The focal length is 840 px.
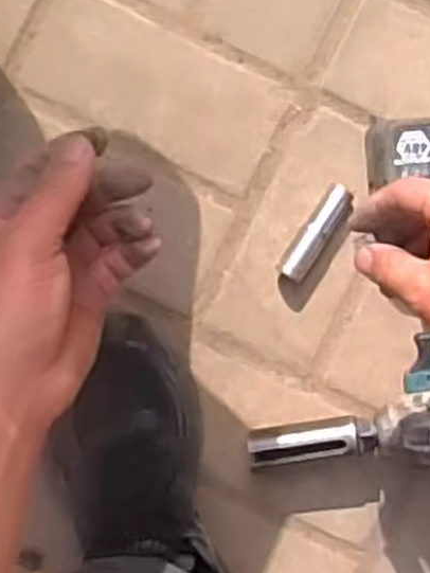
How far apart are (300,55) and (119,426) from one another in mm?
297

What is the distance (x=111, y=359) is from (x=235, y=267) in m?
0.117

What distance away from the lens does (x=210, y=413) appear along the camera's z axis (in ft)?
2.100

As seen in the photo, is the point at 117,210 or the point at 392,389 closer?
the point at 117,210

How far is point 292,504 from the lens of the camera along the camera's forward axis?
0.640m

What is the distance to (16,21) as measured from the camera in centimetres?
63.2

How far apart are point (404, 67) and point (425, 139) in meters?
0.100

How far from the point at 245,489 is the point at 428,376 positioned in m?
0.161

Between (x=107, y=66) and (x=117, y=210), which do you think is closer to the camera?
(x=117, y=210)

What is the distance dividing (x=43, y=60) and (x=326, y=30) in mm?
211

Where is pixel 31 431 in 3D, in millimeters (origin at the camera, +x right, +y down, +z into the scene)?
(-76, 60, 372)

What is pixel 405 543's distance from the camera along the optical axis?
2.115 ft

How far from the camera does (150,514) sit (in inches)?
21.58

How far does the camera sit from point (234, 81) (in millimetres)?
627

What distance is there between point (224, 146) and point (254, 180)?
3.4 cm

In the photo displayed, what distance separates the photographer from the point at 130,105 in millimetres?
631

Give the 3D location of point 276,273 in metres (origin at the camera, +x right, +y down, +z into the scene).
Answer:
(0.047, -0.010, 0.630)

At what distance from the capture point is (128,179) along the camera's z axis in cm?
41.9

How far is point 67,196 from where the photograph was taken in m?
0.382

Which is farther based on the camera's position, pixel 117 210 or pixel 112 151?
pixel 112 151

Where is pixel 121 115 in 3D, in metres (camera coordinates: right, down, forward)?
(-0.069, -0.127, 0.633)
